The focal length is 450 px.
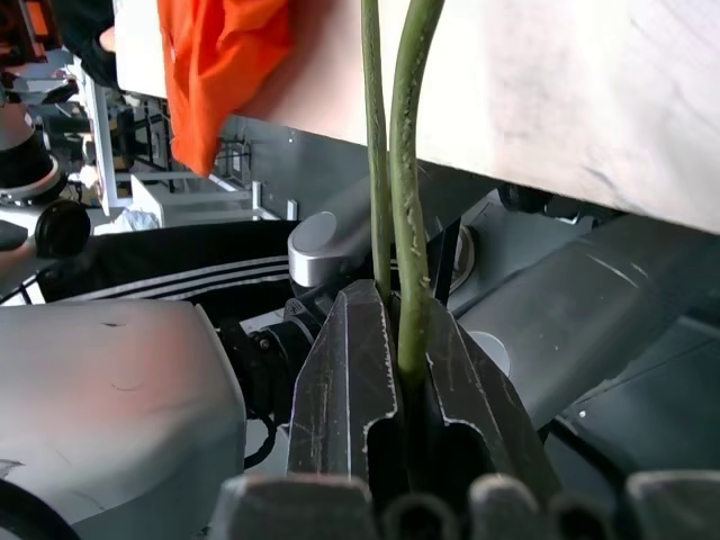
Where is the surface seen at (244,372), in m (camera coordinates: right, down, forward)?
(-0.077, 0.074, 0.313)

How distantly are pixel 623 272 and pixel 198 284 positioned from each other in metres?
0.728

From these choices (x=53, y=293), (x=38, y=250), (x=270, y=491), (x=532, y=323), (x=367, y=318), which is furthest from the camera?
(x=53, y=293)

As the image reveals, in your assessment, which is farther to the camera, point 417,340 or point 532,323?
point 532,323

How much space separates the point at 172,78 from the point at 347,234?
209 mm

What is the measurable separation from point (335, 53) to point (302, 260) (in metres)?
0.288

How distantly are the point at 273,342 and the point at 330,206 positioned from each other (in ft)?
0.681

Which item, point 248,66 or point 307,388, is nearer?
point 307,388

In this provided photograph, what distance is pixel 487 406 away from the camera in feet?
0.197

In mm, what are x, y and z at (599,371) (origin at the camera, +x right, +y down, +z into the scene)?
(159, 68, 293)

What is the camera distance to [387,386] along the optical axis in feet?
0.201

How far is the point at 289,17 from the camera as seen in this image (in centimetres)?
22.1

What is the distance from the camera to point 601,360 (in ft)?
0.957

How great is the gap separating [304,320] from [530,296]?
0.170 meters

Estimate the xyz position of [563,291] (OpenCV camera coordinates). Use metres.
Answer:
(0.141, 0.017, 0.307)

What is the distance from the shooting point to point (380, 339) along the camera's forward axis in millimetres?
69

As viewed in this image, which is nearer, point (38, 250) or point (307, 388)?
point (307, 388)

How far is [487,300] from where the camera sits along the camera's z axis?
0.323m

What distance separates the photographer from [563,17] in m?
0.113

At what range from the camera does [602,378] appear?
11.76 inches

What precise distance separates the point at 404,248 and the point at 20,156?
500mm

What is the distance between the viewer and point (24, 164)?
43.4 centimetres

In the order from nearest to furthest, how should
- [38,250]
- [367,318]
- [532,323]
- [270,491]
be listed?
[270,491], [367,318], [532,323], [38,250]
